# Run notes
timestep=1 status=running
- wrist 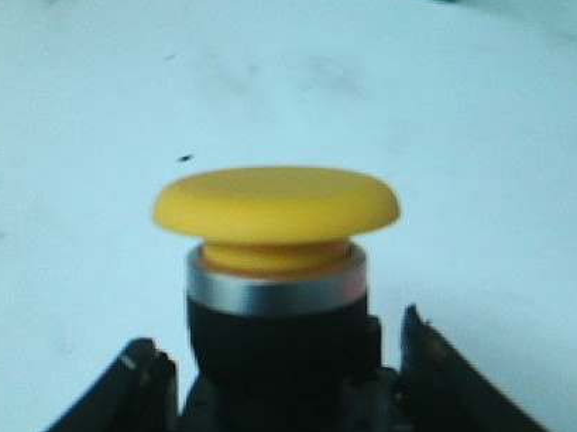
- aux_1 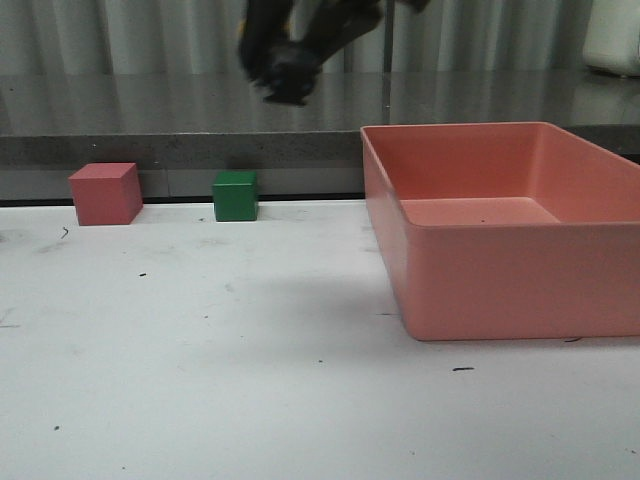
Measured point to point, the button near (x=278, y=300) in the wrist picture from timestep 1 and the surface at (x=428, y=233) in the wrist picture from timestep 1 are twenty-four centimetres apart.
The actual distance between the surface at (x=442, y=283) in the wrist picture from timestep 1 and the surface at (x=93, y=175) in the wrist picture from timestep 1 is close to nineteen centimetres.
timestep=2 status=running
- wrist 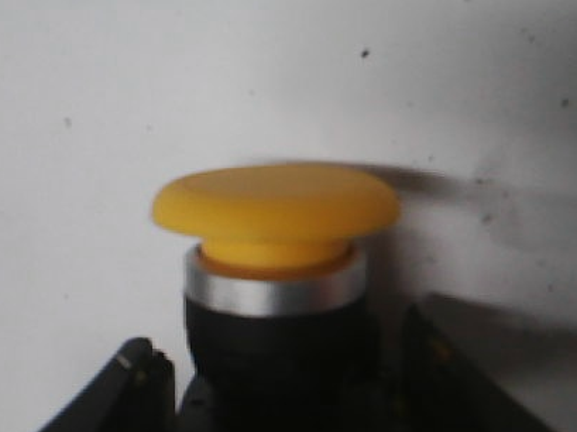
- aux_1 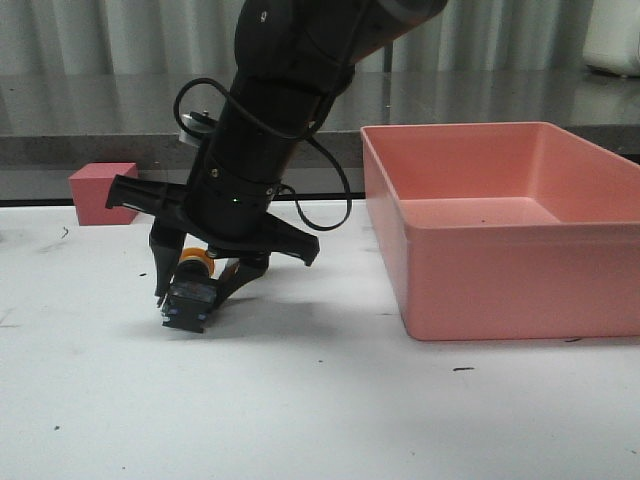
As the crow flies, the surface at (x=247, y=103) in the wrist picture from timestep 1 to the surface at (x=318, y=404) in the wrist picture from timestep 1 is twenty-seven centimetres.
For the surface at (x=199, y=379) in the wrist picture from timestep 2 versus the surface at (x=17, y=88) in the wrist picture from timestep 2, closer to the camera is the surface at (x=199, y=379) in the wrist picture from timestep 2.
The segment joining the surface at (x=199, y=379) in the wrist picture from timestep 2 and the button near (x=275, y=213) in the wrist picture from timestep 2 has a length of four centimetres.
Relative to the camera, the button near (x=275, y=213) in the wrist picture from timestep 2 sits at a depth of ten centimetres.
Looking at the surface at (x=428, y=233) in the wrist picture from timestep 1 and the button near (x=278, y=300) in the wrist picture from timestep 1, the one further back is the surface at (x=428, y=233) in the wrist picture from timestep 1.
